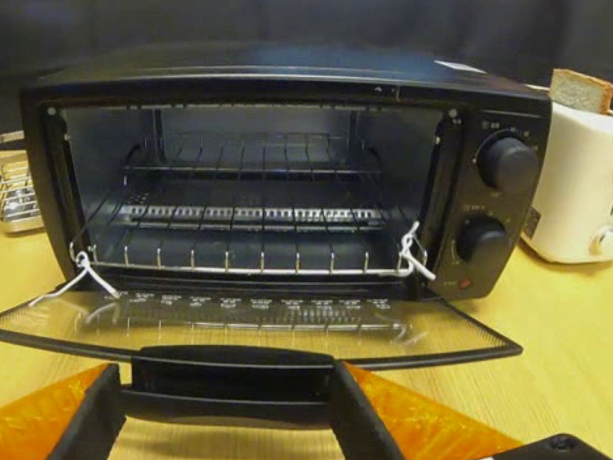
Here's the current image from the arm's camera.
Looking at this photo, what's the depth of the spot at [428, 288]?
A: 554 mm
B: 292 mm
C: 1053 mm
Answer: B
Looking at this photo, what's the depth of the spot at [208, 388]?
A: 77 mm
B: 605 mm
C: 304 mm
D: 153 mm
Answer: D
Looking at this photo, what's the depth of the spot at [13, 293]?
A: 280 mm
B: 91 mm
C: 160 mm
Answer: A
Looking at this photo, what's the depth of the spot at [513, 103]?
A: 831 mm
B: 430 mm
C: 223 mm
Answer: C
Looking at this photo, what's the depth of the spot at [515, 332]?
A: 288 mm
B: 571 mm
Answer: A
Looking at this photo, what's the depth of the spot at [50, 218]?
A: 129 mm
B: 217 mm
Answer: B
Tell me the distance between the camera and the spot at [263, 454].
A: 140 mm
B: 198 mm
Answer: B
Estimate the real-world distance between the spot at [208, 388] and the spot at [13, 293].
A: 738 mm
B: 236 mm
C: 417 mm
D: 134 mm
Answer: B
